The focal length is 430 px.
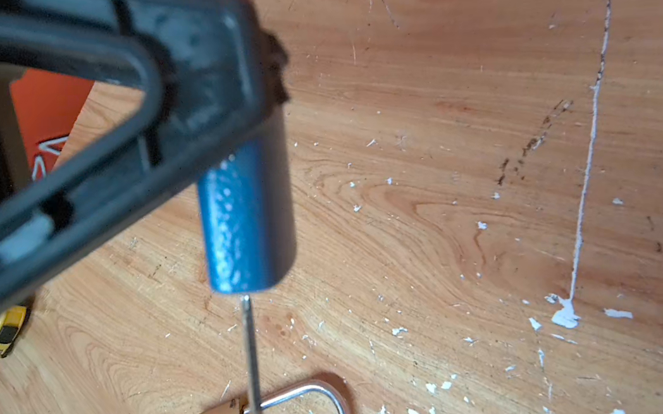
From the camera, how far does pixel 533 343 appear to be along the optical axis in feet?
0.770

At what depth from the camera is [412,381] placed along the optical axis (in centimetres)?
25.1

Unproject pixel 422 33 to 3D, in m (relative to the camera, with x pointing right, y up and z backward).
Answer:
(0.064, 0.120, -0.324)

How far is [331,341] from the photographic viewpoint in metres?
0.278

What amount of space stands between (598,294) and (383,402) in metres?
0.121

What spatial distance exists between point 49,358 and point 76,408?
0.235 ft

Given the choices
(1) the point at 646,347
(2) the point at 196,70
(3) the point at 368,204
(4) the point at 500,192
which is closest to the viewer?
(2) the point at 196,70

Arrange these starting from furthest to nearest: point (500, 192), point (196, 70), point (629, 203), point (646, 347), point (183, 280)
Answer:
point (183, 280), point (500, 192), point (629, 203), point (646, 347), point (196, 70)

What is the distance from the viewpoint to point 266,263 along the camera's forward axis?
59 mm

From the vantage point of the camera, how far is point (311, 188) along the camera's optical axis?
1.061 ft

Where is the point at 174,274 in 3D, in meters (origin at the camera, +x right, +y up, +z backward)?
(-0.138, -0.055, -0.355)

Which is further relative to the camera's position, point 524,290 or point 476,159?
point 476,159

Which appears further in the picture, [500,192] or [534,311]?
[500,192]

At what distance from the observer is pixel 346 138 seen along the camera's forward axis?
0.324 m

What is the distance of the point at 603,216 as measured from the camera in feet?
0.789

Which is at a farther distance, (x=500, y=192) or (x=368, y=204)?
(x=368, y=204)

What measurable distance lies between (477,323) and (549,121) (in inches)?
4.62

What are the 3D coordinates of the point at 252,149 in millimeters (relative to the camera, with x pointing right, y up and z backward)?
(-11, 7, -56)

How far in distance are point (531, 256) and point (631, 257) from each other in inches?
1.62

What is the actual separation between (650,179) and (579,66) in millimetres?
73

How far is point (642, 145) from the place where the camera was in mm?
244

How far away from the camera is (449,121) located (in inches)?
11.53

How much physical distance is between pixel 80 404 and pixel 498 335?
34.6 cm
